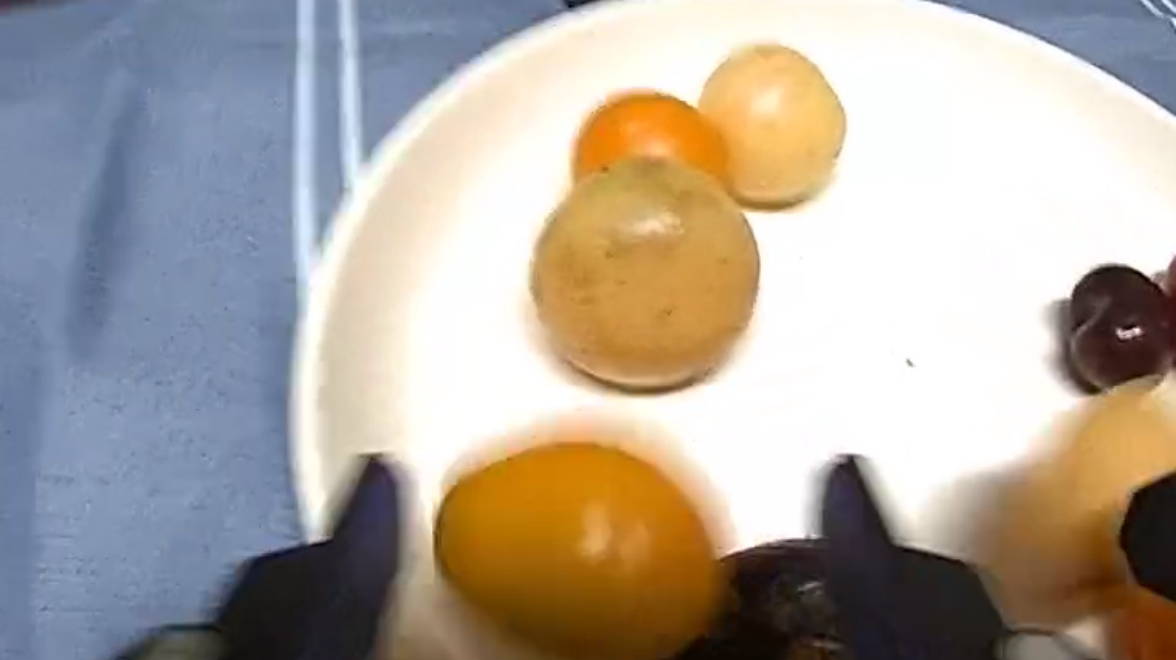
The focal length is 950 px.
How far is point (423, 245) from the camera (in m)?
0.196
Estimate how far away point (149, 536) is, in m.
0.158
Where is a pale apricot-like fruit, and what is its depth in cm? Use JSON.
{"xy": [1085, 487], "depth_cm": 16.0}
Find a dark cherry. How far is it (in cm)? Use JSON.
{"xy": [1120, 326], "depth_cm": 19.5}
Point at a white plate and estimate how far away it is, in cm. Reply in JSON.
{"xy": [995, 115], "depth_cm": 25.9}
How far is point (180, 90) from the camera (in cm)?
25.2
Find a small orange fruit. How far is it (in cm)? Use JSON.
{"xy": [574, 549], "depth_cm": 12.8}
